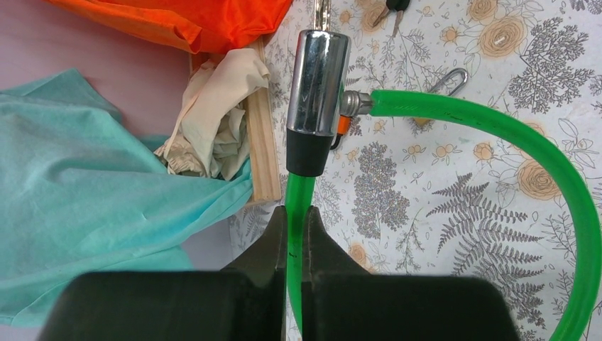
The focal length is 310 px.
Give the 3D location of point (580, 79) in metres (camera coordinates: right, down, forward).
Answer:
(0.242, -0.082, 0.263)

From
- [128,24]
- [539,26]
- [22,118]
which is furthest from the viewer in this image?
[22,118]

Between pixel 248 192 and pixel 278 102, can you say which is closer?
pixel 248 192

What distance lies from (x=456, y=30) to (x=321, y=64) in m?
0.305

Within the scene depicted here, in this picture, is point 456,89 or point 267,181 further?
point 267,181

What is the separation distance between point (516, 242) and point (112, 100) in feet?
2.376

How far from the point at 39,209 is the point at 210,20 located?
446 millimetres

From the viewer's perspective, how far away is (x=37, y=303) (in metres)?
0.311

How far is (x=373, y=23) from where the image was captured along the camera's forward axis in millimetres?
422

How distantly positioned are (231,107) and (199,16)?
237 millimetres

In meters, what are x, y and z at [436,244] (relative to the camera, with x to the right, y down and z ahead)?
(0.155, 0.082, 0.352)

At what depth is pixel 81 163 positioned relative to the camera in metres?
0.471

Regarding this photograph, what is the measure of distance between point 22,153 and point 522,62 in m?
0.644

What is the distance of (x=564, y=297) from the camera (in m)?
0.268

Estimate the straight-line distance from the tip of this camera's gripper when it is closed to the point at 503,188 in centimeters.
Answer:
25.5

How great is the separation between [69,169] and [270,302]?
1.707ft

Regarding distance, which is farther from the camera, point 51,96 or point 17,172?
point 51,96

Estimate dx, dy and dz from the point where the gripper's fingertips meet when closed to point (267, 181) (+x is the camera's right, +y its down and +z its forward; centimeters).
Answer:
(-6.0, -0.5, 39.8)

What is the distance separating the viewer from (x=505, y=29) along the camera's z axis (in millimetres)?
305

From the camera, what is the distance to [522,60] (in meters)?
0.294

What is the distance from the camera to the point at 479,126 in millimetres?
144

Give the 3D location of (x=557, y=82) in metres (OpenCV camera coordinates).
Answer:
(0.232, -0.083, 0.274)

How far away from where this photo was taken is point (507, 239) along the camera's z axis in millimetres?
300

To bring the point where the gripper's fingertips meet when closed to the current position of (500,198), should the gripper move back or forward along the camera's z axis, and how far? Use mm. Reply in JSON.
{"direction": "forward", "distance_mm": 157}

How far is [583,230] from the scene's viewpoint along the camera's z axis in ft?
0.578

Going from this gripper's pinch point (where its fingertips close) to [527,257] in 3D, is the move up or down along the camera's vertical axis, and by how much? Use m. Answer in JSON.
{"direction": "down", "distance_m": 0.061}

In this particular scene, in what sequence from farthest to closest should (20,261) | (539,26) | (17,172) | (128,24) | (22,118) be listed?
(22,118) > (17,172) > (128,24) > (20,261) > (539,26)
